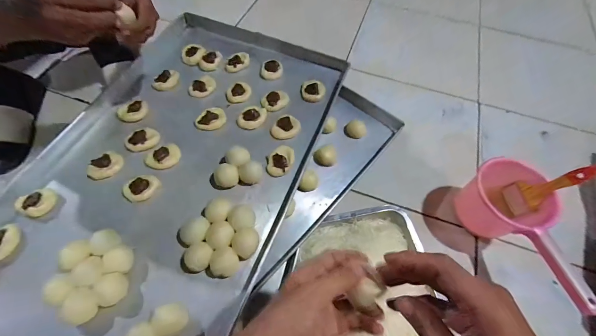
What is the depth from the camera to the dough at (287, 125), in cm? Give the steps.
Edge pixels: (270, 129), (300, 129)
Physical size parallel to the image plane ~ 6.1 cm
Size in the image = 300 - 270 = 30 px
Focal length ~ 270 px
Depth = focal length * physical size / size in the image = 270 * 6.1 / 30 = 54.9 cm
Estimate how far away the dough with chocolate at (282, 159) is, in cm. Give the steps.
Edge pixels: (280, 145), (280, 176)
Physical size parallel to the image plane ~ 5.7 cm
Size in the image = 176 - 145 = 31 px
Depth = focal length * physical size / size in the image = 270 * 5.7 / 31 = 49.6 cm
